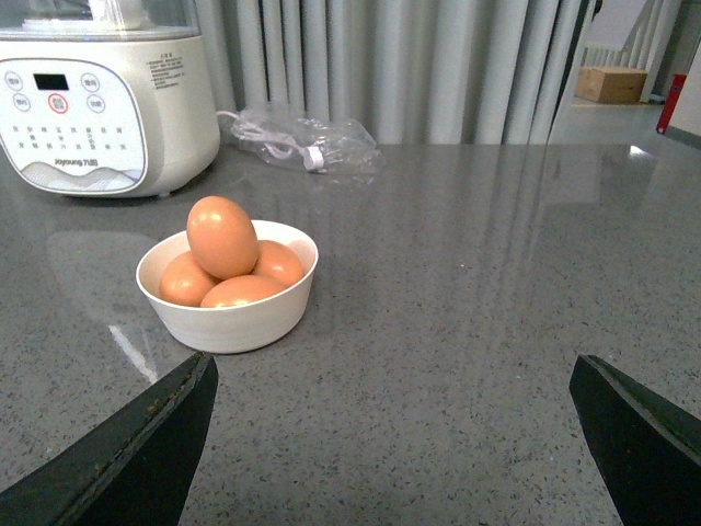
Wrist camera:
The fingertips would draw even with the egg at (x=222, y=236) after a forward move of 16.6 centimetres.
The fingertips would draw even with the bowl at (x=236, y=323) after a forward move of 12.6 centimetres.
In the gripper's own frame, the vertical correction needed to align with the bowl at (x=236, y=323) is 8.4 centimetres down.
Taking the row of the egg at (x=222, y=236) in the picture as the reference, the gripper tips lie below it.
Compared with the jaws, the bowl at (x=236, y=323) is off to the left.
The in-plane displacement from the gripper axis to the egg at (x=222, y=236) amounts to 8.7 centimetres left and 4.7 centimetres down.
